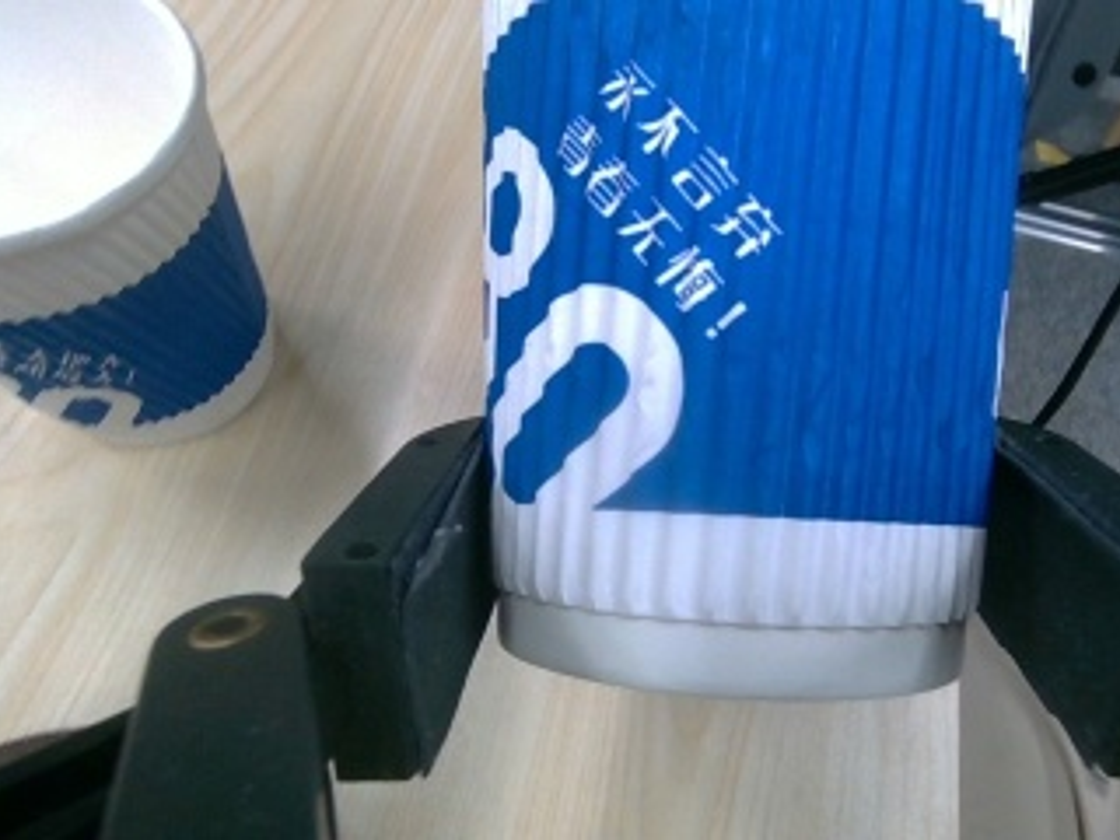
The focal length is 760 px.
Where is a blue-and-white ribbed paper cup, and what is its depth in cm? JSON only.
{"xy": [754, 152], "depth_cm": 6.7}
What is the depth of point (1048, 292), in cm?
116.2
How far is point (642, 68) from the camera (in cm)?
6.7
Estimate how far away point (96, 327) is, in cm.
14.7
